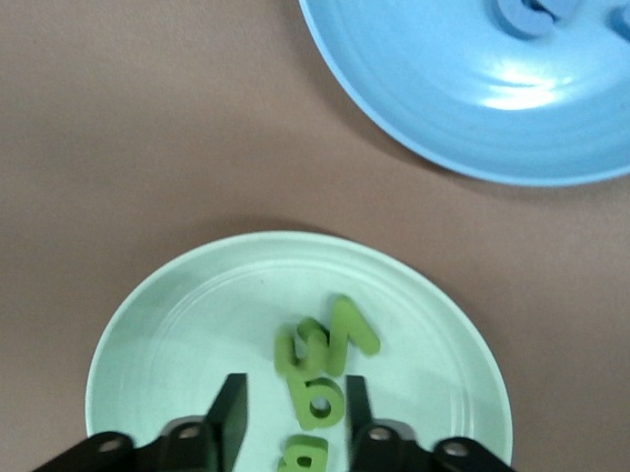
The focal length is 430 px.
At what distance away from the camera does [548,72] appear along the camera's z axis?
18.0 cm

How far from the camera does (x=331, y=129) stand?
0.20 meters

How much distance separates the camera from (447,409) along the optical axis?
0.21 m

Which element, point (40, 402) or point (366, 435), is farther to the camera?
point (40, 402)

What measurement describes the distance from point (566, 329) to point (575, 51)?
0.409 feet

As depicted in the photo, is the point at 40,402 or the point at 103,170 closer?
the point at 103,170

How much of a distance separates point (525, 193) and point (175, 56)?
17.1 cm

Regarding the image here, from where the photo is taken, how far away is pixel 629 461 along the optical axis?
0.21 metres

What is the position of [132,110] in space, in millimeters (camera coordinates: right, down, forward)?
(-86, -59, 205)

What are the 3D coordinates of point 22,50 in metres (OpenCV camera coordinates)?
(-0.137, -0.087, 0.205)

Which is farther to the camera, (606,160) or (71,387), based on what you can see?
(71,387)

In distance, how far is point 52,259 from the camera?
22.2cm

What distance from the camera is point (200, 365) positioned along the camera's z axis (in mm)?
217

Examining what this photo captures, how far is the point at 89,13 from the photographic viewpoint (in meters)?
0.20

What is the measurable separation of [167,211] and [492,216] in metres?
0.15

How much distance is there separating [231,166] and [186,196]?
2.7 cm

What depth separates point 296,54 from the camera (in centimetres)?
19.4
